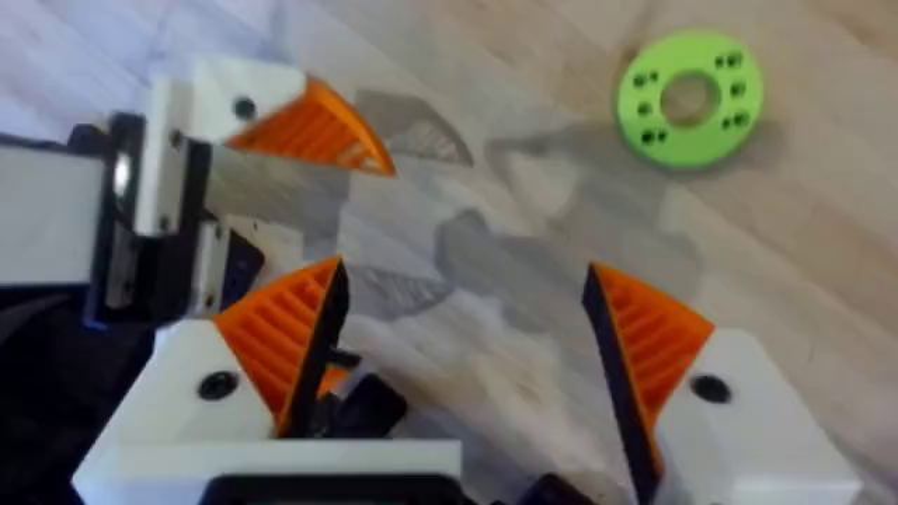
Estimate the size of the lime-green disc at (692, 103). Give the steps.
Actual span ≈ 8.6 cm
Endpoints: (661, 41), (719, 158)
Span in pixels = √((719 - 661)² + (158 - 41)²) = 131 px
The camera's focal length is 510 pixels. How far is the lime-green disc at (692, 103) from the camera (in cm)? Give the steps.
Depth = focal length · actual span / span in pixels = 510 · 8.6 / 131 = 33.5 cm
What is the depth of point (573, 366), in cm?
40.6
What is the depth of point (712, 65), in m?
0.329
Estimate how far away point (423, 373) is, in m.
0.431
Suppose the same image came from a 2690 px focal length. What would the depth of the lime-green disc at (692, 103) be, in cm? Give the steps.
Depth = focal length · actual span / span in pixels = 2690 · 8.6 / 131 = 176.6 cm
